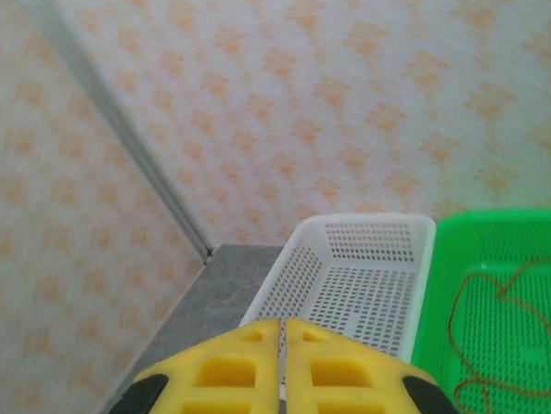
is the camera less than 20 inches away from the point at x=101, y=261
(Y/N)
N
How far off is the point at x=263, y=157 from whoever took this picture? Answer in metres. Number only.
0.72
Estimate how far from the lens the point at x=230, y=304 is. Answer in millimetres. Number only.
789
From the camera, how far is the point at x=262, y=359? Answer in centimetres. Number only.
7
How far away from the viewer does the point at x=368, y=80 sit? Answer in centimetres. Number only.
53
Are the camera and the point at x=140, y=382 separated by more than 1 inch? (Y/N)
Y
